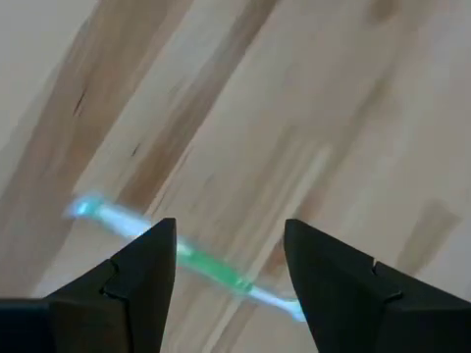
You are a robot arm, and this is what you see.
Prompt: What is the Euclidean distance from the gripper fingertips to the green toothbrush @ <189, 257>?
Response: about 10.2 cm

